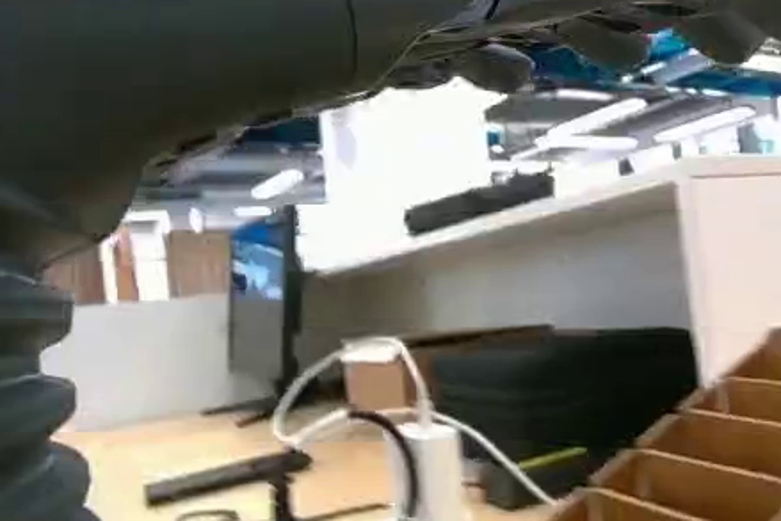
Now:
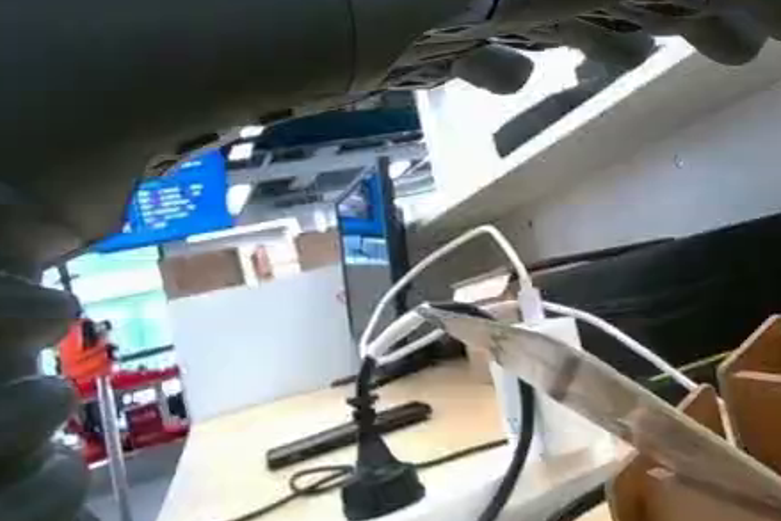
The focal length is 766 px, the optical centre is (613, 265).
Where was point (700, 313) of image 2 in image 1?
[560, 413]
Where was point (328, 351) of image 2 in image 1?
[203, 378]
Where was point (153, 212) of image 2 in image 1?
hidden
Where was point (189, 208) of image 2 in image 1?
hidden
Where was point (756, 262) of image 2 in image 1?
[613, 373]
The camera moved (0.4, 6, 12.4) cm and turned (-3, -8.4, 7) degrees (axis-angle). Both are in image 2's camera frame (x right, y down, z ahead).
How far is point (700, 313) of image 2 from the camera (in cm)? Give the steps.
Same point in image 1: (560, 413)
Lens distortion: small
Corrected for the turn = (560, 413) rotated by (3, 8.4, -7) degrees = (688, 371)
Parallax in y = 371 - 313 = 58 px
Pixels from centre = 371 - 265 = 106 px
Depth = (focal length · move down - pixels from centre · move ahead) / parallax = (766 · 6 - 106 · 12.4) / 58 = (4596 - 1314.4) / 58 = 3281.6 / 58 = 56.6 cm
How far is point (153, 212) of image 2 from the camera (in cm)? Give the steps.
Same point in image 1: hidden, so can't triangulate
Depth ≈ 578.5 cm
